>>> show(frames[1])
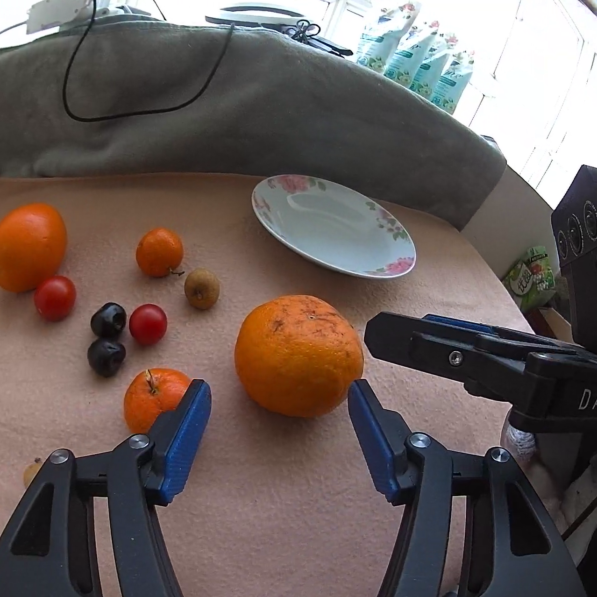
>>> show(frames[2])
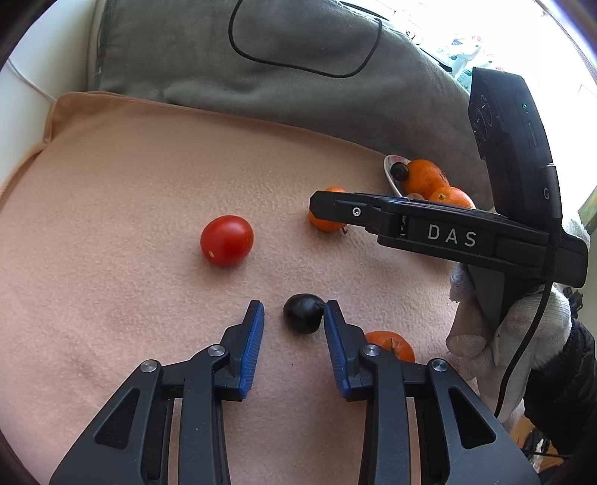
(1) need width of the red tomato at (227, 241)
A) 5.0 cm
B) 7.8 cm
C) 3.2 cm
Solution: C
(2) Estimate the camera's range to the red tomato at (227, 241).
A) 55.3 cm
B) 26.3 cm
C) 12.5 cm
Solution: C
